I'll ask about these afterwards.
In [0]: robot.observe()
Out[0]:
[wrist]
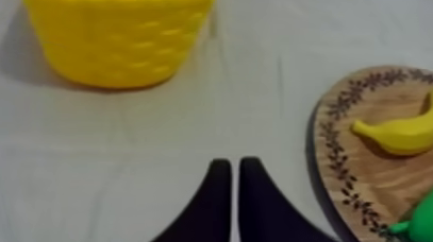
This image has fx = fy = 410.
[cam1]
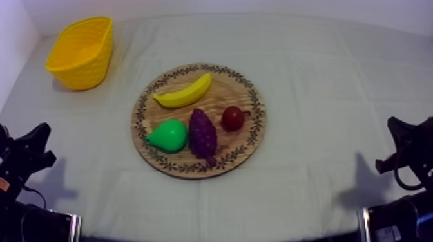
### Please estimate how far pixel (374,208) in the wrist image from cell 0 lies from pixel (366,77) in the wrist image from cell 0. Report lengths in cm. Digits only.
19.2

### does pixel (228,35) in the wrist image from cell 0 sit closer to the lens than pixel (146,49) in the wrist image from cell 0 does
nope

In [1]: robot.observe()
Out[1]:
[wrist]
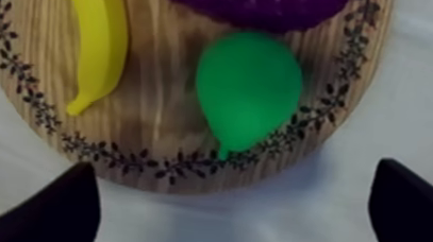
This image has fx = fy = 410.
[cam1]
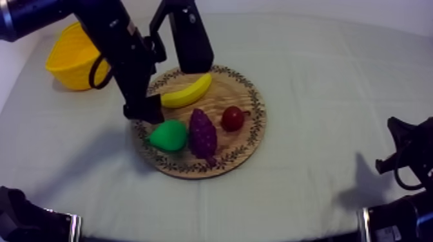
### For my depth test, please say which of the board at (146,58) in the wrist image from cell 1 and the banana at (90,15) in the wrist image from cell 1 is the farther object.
board

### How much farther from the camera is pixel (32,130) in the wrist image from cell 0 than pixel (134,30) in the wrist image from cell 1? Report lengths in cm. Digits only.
6.3

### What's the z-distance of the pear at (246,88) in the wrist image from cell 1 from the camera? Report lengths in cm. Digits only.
25.5

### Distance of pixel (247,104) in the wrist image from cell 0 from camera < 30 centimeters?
nope

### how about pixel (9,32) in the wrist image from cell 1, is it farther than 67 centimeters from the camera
nope

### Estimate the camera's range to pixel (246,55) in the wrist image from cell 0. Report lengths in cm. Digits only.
50.4

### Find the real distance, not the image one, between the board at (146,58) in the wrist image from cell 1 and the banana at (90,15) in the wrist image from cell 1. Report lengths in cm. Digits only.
6.2

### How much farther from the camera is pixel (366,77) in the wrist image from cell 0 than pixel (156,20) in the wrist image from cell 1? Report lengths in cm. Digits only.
16.9

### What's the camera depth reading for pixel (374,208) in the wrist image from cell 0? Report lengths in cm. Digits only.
33.9

